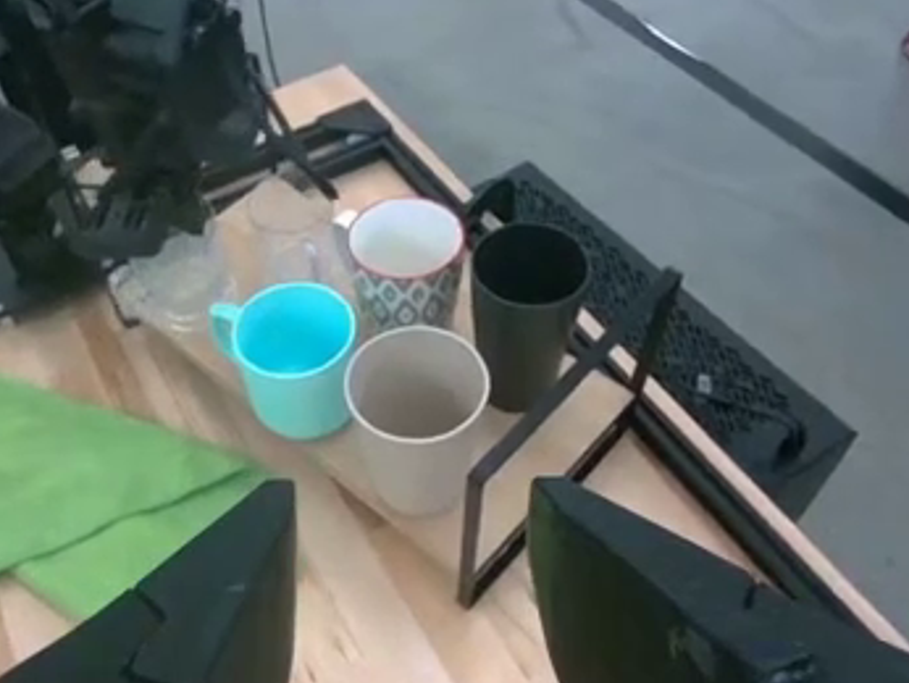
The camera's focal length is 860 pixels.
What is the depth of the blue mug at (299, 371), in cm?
61.7
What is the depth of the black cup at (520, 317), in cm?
55.6
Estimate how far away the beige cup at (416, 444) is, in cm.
59.2
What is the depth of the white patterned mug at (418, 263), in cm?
61.0
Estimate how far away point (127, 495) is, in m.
0.668
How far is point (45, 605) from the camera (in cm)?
62.8
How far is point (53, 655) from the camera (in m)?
0.064
